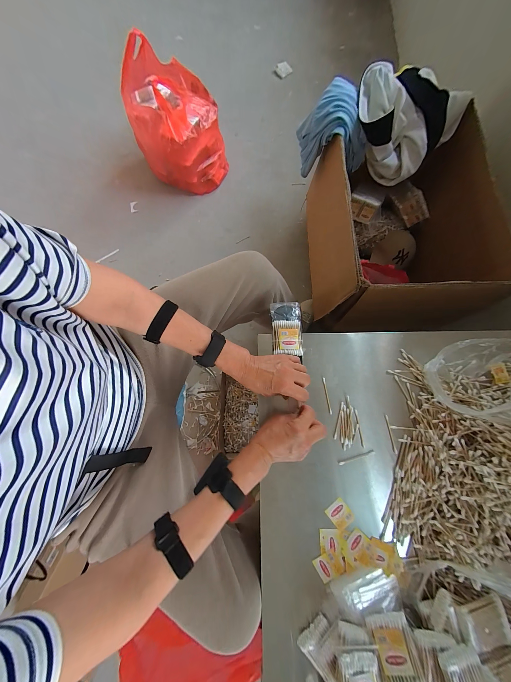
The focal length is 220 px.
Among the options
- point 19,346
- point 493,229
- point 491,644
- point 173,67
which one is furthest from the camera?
point 173,67

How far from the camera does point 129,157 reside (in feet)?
3.945

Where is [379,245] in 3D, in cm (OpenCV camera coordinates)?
(51.3, -39.5, 91.4)

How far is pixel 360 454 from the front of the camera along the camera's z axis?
42.3 cm

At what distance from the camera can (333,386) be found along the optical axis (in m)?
0.450

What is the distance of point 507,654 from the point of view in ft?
1.047

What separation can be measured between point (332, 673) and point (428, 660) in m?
0.138

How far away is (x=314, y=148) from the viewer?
28.86 inches

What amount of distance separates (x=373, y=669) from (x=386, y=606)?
72mm

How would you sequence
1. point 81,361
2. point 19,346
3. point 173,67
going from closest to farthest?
point 19,346 → point 81,361 → point 173,67

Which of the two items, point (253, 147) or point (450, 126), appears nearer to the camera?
point (450, 126)

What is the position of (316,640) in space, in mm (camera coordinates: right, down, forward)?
(98, 478, 353)

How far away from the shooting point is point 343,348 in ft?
1.520

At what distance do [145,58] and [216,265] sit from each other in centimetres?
106.3

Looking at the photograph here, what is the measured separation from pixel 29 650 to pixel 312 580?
40.3 cm

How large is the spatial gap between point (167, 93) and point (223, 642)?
1633mm

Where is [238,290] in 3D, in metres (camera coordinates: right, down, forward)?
(-0.035, -0.107, 0.465)

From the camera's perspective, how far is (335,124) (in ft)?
2.107

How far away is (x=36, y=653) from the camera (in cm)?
15.9

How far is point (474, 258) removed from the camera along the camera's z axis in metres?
0.817

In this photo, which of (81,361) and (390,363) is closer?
(81,361)

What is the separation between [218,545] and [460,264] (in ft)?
3.836

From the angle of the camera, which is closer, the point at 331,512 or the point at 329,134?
the point at 331,512
